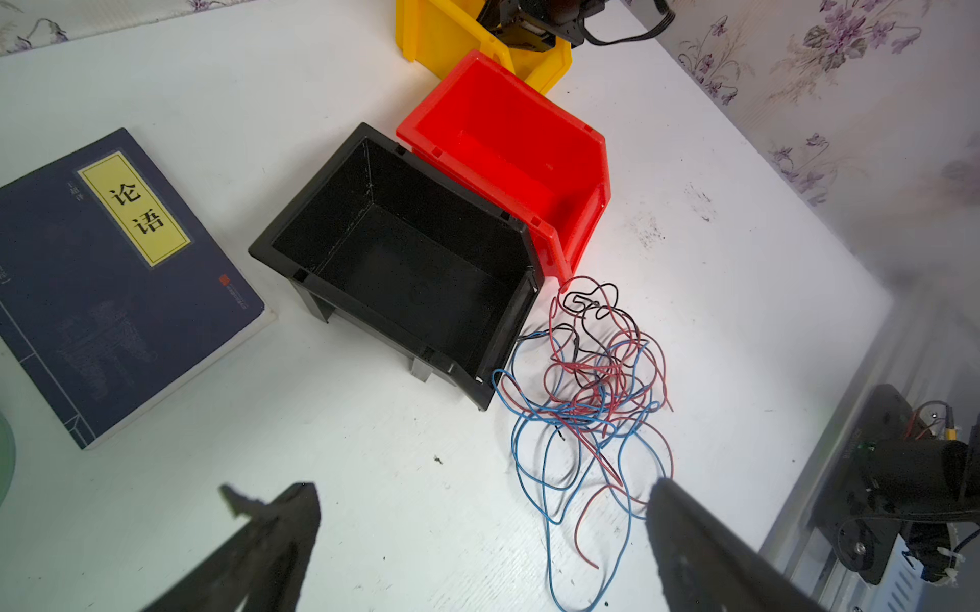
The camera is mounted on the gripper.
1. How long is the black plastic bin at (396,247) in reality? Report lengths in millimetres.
Around 177 millimetres long.
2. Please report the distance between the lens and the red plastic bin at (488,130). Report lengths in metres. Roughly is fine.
Estimated at 0.35 metres.
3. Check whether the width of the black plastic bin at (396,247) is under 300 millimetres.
Yes.
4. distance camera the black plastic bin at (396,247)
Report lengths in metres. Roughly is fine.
Estimated at 0.31 metres.
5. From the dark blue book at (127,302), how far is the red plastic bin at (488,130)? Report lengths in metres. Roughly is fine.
My estimate is 0.32 metres.
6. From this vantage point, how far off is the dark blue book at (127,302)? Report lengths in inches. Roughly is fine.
The camera is 9 inches from the dark blue book at (127,302).
